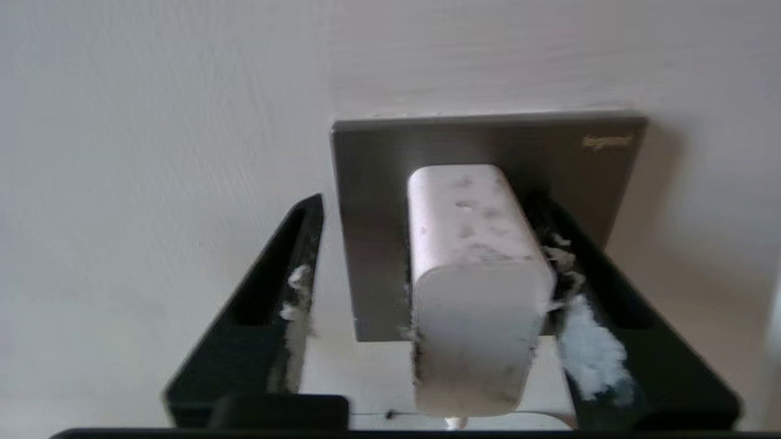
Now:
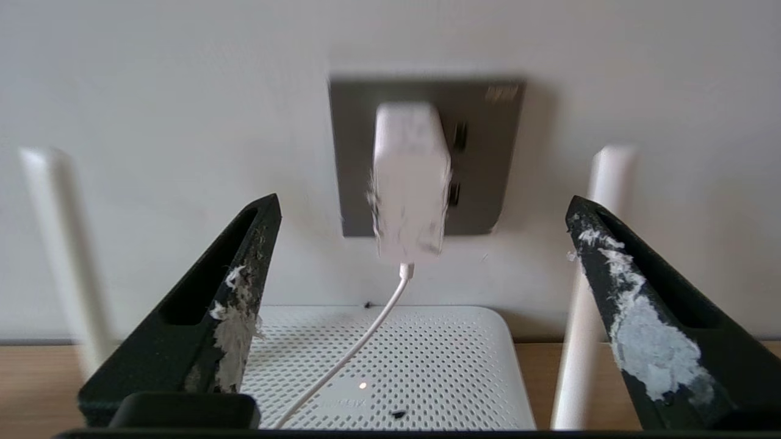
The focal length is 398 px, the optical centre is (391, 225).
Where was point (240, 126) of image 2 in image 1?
[203, 194]
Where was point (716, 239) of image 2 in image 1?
out of view
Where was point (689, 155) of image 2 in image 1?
out of view
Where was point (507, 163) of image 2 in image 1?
[606, 242]
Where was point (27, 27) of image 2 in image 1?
out of view
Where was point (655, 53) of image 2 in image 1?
out of view
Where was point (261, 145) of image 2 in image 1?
[235, 219]
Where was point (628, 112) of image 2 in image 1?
out of view
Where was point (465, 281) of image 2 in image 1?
hidden
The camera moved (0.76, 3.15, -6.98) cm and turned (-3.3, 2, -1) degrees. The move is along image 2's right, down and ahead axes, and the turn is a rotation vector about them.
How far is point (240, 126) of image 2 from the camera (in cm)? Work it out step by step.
Same point in image 1: (203, 194)
Lens distortion: small
Corrected for the turn = (203, 194) rotated by (3.3, -2, 1) degrees = (185, 167)
Shift in x = 185 - 240 = -55 px
Pixels from centre = 185 - 391 = -206 px
Depth = (focal length * move right - pixels from centre * move ahead) / shift = (398 * 0.76 - (-206) * (-6.98)) / (-55) = (302.48 - 1437.88) / (-55) = -1135.4 / (-55) = 20.6 cm
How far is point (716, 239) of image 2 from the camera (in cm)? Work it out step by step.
Same point in image 1: out of view, so can't triangulate
Depth: about 25.9 cm
